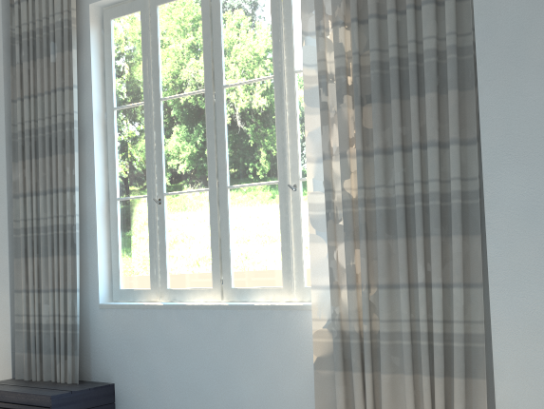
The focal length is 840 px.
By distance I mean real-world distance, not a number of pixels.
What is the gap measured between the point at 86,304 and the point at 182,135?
52.9 inches

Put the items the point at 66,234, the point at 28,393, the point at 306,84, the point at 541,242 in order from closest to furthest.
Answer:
the point at 541,242 < the point at 306,84 < the point at 28,393 < the point at 66,234

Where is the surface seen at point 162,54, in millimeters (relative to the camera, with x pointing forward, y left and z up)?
(5389, 695, 952)

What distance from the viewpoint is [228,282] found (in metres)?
5.01

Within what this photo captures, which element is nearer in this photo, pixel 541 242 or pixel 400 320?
pixel 541 242

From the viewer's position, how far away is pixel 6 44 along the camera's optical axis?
6.09 m

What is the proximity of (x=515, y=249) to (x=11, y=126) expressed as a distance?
3.80 m

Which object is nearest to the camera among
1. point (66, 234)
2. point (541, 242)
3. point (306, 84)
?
point (541, 242)

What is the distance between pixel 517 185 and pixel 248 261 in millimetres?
1783

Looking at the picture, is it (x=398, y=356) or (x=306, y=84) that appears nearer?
(x=398, y=356)

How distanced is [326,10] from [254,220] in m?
1.26

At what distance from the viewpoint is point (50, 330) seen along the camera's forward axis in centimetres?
569

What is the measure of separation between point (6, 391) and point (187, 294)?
52.0 inches

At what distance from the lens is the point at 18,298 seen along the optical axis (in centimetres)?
592

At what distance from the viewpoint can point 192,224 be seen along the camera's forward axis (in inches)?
205

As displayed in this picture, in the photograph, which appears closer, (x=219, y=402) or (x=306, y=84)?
(x=306, y=84)

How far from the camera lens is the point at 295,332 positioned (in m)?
4.57

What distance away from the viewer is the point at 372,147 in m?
4.26

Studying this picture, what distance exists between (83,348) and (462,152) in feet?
9.88

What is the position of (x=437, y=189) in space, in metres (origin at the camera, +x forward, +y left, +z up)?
(3.95, -0.78, 0.07)

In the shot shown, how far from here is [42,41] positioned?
588 centimetres

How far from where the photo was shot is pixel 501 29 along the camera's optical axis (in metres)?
3.76

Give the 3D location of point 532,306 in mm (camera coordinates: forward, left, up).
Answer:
(3644, -1134, -445)
